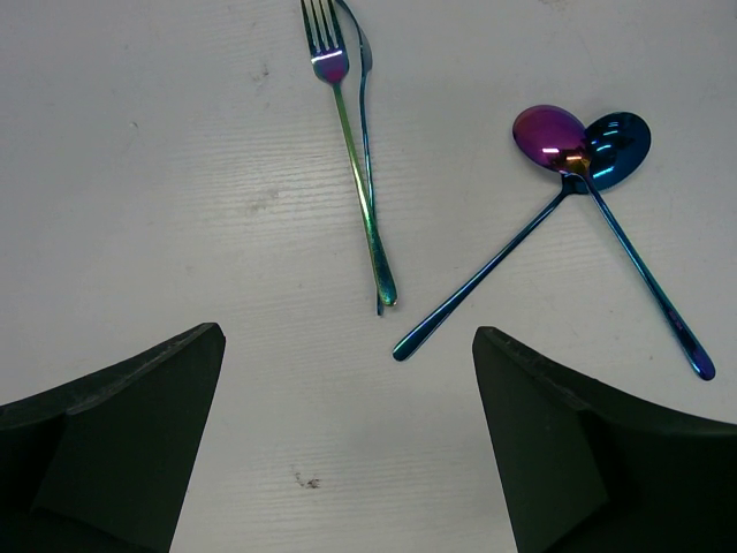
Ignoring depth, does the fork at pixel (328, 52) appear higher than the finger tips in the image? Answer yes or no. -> yes
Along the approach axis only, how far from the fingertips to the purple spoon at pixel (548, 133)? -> 6.5 in
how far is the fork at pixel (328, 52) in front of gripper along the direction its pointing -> 8.6 in
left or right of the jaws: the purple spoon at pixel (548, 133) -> right
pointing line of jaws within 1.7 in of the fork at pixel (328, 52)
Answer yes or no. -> yes
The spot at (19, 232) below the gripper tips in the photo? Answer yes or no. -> no
